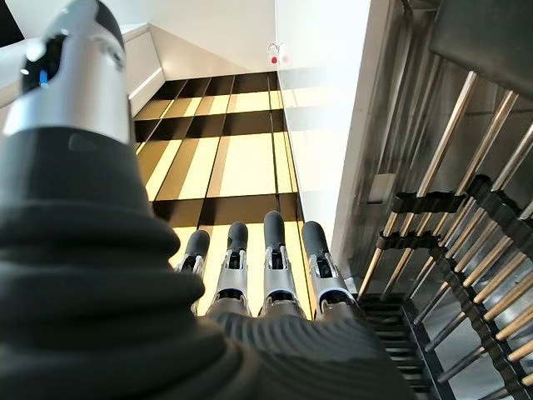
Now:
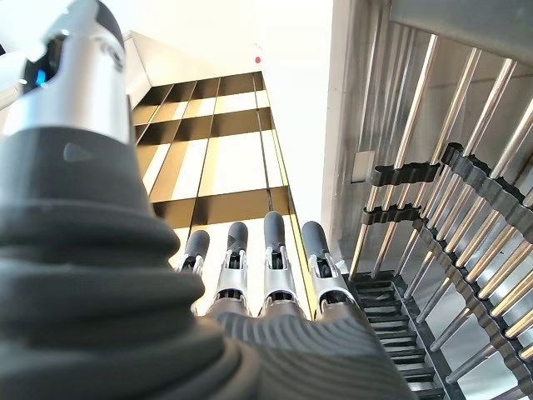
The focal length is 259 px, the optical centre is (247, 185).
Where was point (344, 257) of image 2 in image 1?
[353, 274]
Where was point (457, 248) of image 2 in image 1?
[476, 284]
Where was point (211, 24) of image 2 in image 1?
[229, 21]
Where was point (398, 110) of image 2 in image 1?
[422, 135]
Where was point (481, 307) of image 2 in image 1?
[497, 348]
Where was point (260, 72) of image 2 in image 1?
[275, 73]
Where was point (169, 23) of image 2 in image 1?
[187, 18]
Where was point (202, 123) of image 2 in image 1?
[214, 121]
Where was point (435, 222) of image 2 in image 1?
[454, 252]
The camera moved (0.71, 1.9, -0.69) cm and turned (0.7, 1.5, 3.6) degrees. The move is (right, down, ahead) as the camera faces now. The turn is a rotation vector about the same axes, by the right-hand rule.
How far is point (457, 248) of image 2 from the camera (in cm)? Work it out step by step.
Match in image 1: (476, 284)
Lens distortion: too large to triangulate
Estimated depth ~ 25.8 cm
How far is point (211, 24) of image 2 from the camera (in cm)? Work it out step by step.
Match in image 1: (229, 21)
Lens distortion: small
With the camera's turn undone = (229, 21) rotated by (-0.7, -1.5, -3.6) degrees = (212, 27)
Shift in y = 27 - 24 = 3 px, too small to triangulate
Estimated depth ~ 150.3 cm
